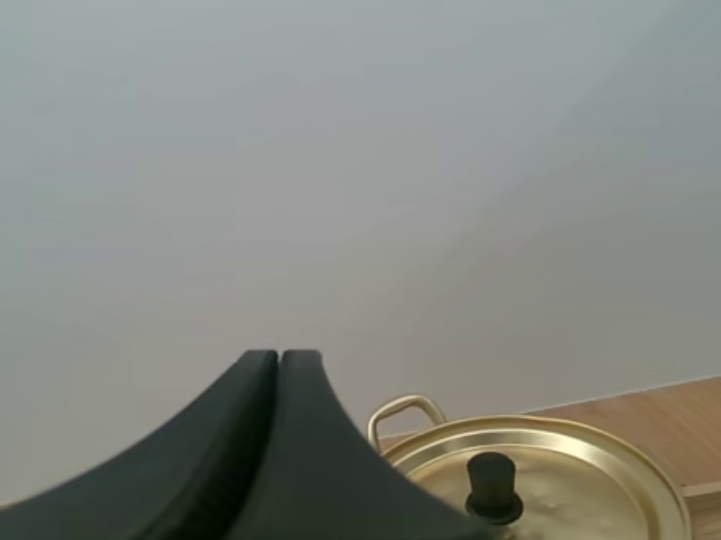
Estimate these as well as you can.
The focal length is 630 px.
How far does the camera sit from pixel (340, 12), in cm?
About 43 cm

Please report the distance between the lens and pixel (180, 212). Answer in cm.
About 46 cm

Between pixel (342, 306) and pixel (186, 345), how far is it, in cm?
About 13 cm

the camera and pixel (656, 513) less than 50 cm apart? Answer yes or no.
Yes

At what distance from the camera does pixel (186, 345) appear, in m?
About 0.50 m

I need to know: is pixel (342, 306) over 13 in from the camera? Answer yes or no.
Yes

